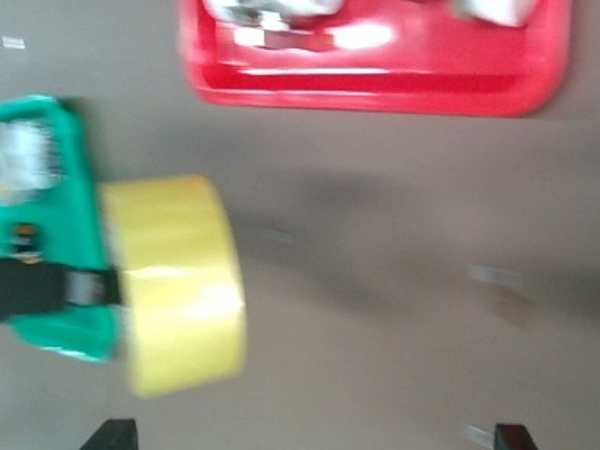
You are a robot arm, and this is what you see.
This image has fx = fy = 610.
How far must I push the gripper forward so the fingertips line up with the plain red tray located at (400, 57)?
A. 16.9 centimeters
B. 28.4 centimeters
B. 28.4 centimeters
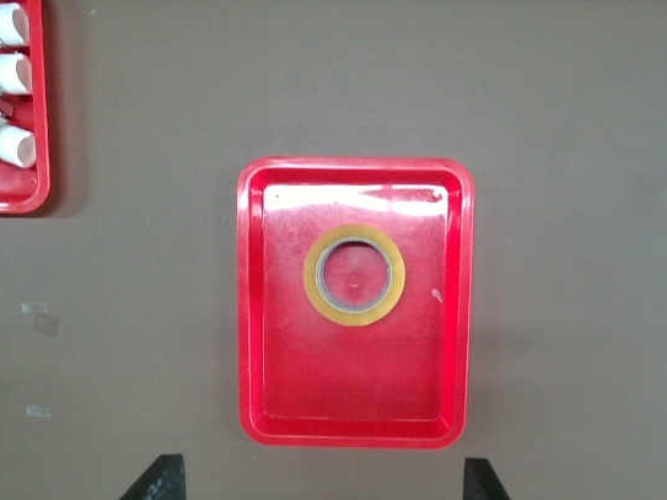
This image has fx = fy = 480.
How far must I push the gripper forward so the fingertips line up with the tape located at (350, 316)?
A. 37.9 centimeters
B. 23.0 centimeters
A. 37.9 centimeters
